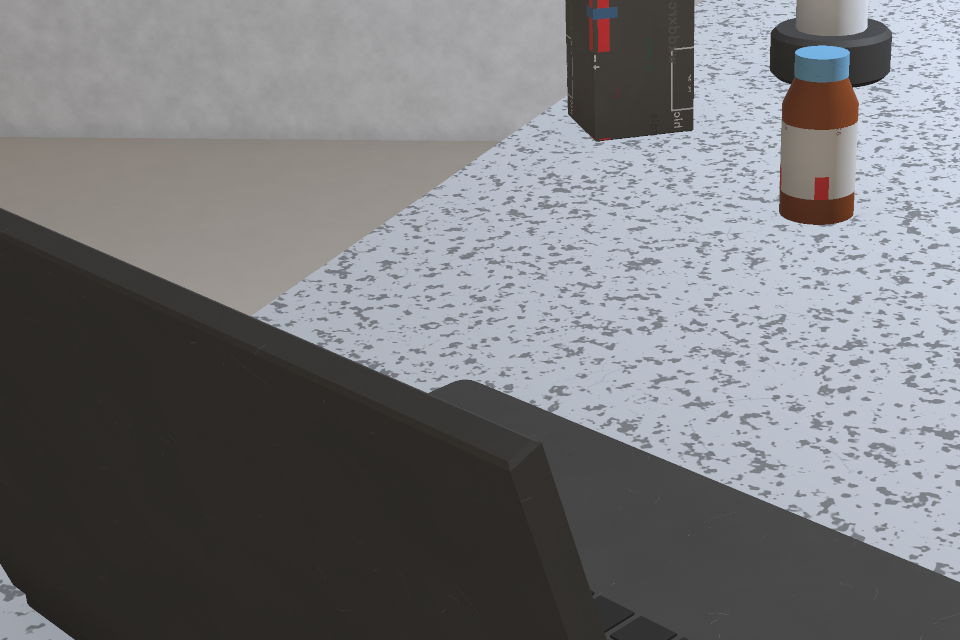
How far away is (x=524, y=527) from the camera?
0.289 meters

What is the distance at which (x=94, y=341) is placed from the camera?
39.1cm

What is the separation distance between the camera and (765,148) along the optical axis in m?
1.091

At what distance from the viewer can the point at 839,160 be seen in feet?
3.101

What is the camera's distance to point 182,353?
355mm

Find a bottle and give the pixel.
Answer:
[819,139]

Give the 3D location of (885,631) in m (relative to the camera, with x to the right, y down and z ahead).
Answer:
(0.137, 0.105, 0.568)

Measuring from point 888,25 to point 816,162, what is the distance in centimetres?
47.5

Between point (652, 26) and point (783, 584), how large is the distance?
57.5 cm

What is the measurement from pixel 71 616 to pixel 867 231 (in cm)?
53.0

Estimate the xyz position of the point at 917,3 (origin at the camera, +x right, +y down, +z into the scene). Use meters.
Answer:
(0.373, -0.270, 1.436)

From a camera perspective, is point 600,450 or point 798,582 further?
point 600,450

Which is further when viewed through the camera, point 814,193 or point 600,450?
point 814,193

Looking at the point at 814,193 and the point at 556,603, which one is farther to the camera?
the point at 814,193

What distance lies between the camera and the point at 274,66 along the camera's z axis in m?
3.531

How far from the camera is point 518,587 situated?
1.002 ft

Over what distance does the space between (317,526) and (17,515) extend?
22.7cm

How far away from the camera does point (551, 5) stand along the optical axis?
11.097ft
